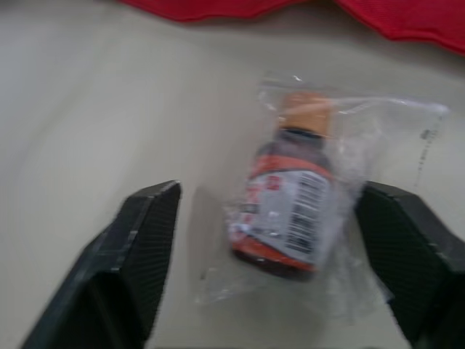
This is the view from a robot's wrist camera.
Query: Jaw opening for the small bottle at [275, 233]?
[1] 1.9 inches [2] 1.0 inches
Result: [2] 1.0 inches
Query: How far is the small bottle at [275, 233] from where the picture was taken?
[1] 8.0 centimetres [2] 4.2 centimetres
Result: [1] 8.0 centimetres
